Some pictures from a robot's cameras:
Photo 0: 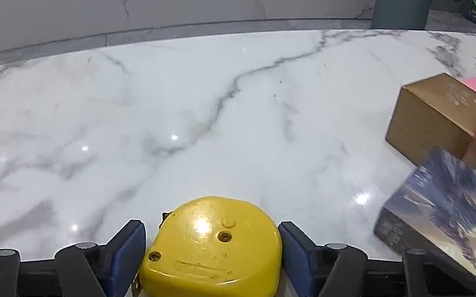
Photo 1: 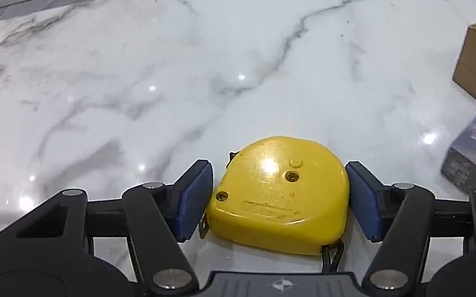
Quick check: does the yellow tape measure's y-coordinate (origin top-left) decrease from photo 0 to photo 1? yes
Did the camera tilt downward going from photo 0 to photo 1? yes
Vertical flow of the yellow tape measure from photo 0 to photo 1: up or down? up
